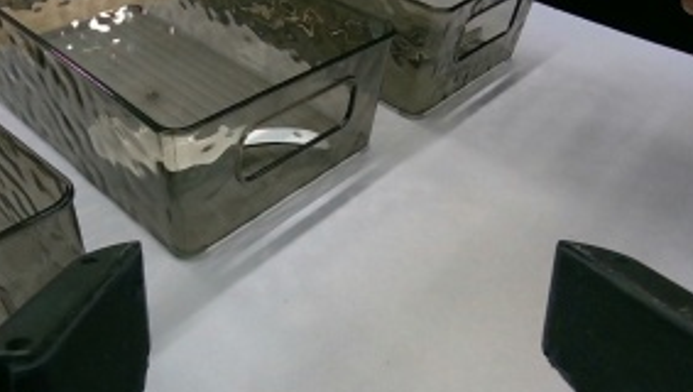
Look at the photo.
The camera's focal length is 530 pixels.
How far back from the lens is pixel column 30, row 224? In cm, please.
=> roughly 15.9 centimetres
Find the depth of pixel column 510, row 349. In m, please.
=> roughly 0.241 metres
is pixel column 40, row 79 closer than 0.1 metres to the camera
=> no
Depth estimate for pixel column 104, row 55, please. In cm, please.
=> roughly 38.0 centimetres
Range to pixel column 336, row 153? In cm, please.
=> roughly 31.3 centimetres
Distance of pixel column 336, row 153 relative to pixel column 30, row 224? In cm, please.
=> roughly 18.3 centimetres
